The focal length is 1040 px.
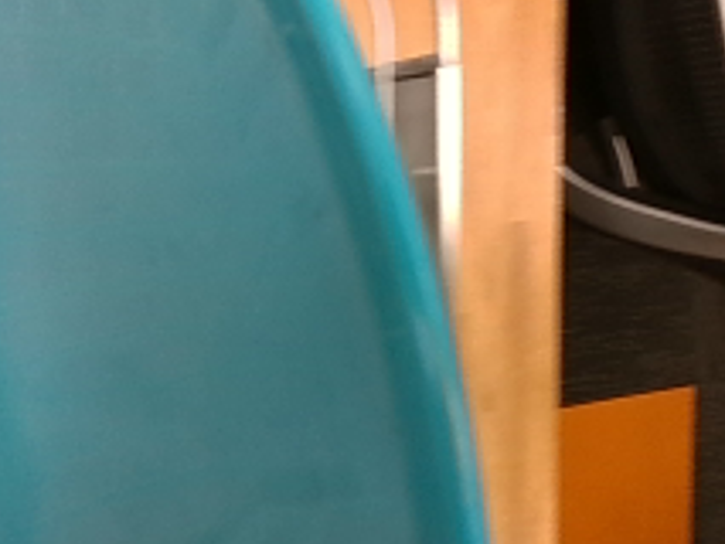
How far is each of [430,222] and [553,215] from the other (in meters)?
0.202

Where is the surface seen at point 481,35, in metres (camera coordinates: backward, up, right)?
(-0.531, 0.120, 0.060)

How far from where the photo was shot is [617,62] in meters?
0.986

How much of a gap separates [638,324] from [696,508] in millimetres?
362

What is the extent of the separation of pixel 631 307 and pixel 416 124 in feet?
4.296

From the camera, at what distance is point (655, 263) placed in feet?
5.418

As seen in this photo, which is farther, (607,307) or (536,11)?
(607,307)

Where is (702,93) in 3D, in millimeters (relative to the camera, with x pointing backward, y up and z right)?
(-1027, 176, 336)

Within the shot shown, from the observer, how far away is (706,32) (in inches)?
39.32

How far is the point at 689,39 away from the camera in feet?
3.330

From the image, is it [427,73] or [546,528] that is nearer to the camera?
[427,73]

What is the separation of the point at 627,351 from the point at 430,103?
1324 mm

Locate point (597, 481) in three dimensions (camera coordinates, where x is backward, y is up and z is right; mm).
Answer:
(-1605, -327, 367)

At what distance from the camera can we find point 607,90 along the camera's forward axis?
3.308 ft

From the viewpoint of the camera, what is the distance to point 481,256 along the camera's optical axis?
1.770 feet

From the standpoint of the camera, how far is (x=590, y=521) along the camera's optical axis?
160.2cm

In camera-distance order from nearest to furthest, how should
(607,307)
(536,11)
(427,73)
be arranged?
(427,73)
(536,11)
(607,307)

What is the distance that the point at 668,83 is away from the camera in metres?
1.014

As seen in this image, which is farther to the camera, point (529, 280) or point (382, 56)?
point (529, 280)

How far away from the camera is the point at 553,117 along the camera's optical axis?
56.1 centimetres

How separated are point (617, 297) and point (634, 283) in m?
0.041

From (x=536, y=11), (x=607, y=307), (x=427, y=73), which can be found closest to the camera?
(x=427, y=73)

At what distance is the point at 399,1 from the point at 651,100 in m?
0.558
